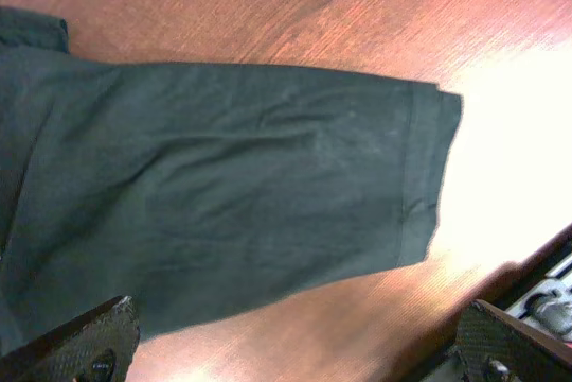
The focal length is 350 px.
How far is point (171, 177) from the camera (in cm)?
33.5
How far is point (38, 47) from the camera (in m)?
0.32
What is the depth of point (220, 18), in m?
0.31
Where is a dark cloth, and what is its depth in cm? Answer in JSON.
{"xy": [201, 187], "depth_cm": 33.5}
